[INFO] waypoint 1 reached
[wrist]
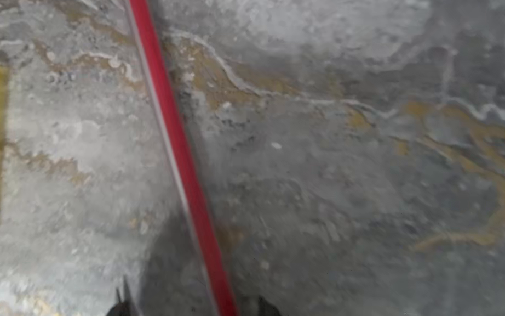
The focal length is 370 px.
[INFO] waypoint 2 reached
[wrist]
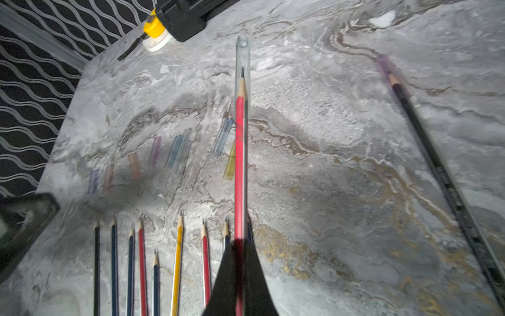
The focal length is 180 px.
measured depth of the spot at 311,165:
6.8 inches.
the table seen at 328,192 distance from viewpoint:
6.3 inches.
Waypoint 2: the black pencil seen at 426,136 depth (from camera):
5.4 inches.
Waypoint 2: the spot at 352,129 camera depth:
6.5 inches.
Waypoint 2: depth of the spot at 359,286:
5.2 inches.
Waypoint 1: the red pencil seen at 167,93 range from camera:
4.1 inches.
